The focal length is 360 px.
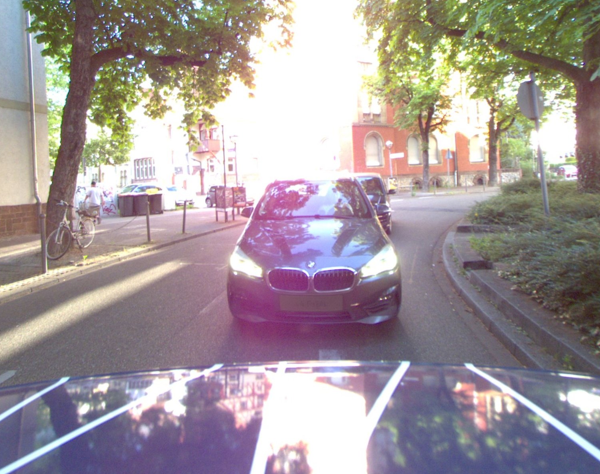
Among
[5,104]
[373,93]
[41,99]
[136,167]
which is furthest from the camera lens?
[136,167]

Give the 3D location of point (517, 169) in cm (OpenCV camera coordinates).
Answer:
(1930, -607, 3260)

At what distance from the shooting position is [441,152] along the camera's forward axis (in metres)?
30.8

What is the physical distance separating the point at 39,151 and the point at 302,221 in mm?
9906

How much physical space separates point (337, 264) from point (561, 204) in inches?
372

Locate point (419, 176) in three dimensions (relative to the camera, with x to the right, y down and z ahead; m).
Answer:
(9.86, -5.07, 30.04)

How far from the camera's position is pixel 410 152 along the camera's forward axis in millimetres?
29743

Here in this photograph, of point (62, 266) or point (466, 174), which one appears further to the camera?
point (466, 174)

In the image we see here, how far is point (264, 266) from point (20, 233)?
10258 millimetres

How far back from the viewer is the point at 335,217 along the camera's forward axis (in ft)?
17.4

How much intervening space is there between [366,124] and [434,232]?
1831cm

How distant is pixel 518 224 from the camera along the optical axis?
854 cm

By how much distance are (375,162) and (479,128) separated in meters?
11.1

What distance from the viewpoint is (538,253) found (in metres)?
4.33

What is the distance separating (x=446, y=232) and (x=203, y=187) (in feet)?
120

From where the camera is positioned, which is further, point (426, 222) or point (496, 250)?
point (426, 222)

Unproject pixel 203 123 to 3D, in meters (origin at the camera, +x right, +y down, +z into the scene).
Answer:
(-3.40, -4.00, 12.28)

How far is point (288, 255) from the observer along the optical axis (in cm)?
361

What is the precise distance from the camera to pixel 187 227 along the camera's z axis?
1289 centimetres

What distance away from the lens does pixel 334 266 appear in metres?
3.50

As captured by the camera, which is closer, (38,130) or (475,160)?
(38,130)

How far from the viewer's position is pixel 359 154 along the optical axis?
26497 mm

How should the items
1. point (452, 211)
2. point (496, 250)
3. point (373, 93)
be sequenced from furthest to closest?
1. point (373, 93)
2. point (452, 211)
3. point (496, 250)
